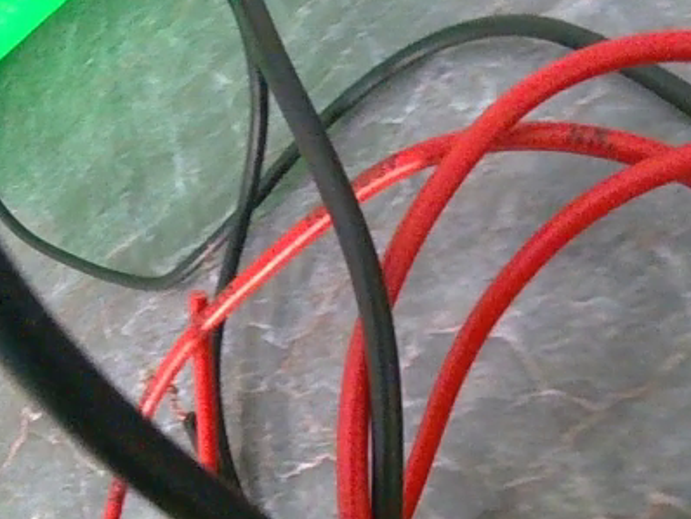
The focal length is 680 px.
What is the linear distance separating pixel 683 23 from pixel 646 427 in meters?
0.056

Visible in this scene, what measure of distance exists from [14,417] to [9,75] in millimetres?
123

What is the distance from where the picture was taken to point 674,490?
81 millimetres

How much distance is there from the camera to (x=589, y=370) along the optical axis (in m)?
0.092

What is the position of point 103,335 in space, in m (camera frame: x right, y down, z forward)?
(-0.062, 0.020, 0.176)

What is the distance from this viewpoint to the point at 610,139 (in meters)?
0.086

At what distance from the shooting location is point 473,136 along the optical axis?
0.079 metres

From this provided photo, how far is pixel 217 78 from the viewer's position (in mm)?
164

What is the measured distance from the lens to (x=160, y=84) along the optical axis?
0.181 metres

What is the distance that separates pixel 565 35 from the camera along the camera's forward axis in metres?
0.104

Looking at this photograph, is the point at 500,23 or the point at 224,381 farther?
the point at 224,381

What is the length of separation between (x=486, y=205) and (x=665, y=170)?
36 millimetres

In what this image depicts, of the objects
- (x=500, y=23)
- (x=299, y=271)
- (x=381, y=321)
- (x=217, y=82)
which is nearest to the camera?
(x=381, y=321)

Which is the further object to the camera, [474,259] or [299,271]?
[299,271]

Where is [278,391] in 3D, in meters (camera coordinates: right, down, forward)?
(-0.013, 0.026, 0.131)

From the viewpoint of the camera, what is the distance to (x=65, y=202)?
204mm

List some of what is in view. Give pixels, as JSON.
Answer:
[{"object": "black cable", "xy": [26, 360]}]

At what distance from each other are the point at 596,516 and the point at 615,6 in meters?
0.073
